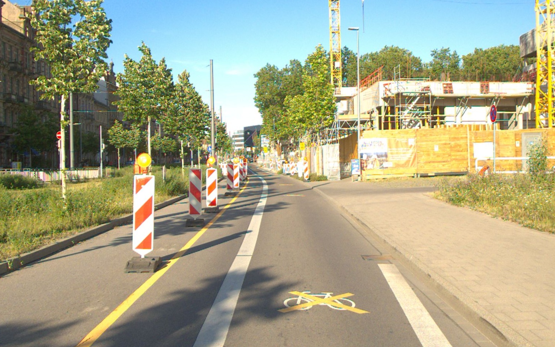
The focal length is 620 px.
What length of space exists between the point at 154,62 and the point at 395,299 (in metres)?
19.9

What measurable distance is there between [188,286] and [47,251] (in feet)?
10.9

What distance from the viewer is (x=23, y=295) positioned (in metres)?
7.35

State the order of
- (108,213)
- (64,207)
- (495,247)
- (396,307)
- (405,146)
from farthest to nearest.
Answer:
(405,146) → (108,213) → (64,207) → (495,247) → (396,307)

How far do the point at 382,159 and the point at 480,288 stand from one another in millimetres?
29395

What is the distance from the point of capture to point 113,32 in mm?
15565

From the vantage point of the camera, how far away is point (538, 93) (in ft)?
180

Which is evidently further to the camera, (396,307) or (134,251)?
(134,251)

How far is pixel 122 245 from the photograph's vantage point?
1142 cm

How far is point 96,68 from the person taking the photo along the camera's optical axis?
15.7 metres

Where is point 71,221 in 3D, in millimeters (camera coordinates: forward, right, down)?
(13253, -4311, 954)

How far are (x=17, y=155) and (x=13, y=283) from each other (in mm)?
76664

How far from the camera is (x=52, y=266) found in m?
9.22

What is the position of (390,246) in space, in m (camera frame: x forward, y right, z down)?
(10.65, 1.95, 1.20)

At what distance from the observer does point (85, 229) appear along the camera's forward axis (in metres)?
13.0

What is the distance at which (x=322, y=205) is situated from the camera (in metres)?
20.8

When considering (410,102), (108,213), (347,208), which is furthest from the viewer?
(410,102)

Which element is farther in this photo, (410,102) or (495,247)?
(410,102)

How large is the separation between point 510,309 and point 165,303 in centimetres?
360

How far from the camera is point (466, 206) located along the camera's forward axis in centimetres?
1618

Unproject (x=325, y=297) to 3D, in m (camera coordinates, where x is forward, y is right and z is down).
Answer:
(7.16, 0.56, 1.36)

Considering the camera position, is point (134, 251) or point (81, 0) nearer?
point (134, 251)

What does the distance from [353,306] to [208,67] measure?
4985 cm
